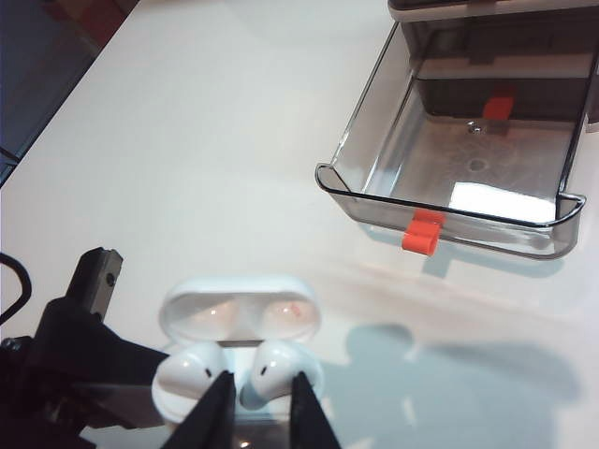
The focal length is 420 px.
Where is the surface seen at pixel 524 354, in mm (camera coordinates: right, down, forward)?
(123, 73, 239)

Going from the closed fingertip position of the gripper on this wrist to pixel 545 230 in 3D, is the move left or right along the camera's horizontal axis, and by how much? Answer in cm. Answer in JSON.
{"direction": "right", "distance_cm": 10.9}

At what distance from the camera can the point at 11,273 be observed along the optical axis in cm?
52.7

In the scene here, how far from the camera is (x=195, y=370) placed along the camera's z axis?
0.10 metres

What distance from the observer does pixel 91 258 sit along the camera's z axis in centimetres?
19.5

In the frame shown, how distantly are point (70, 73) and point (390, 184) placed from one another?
2.97m

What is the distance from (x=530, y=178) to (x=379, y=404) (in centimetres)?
17.8

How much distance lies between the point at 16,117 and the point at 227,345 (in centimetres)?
298.4

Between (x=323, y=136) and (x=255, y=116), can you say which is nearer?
(x=323, y=136)

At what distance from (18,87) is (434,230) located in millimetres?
2970

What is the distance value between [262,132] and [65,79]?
2.79 metres

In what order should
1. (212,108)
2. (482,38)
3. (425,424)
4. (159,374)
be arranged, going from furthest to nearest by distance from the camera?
(212,108), (482,38), (425,424), (159,374)

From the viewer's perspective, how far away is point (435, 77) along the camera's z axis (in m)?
0.30

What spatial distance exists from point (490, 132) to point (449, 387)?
18.5 cm

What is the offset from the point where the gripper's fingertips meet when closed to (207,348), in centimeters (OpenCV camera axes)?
(-1.6, -0.5, 1.3)

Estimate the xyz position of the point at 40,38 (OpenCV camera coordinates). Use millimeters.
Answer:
(-1571, -1097, 2533)

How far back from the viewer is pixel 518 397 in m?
0.23

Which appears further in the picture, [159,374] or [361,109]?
[361,109]

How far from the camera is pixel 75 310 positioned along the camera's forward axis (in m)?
0.16

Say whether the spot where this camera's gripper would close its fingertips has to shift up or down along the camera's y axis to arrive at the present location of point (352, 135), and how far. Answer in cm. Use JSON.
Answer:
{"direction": "up", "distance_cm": 9.0}

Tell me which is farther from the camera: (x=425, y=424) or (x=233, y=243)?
(x=233, y=243)

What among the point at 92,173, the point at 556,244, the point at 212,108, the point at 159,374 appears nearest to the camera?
the point at 159,374

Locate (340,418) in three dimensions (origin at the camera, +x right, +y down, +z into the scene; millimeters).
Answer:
(22, 122, 267)

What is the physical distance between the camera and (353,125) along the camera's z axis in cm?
25.5

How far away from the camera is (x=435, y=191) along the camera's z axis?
315 mm

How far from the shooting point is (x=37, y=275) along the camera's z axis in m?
0.50

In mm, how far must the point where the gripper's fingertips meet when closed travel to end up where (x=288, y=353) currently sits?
11
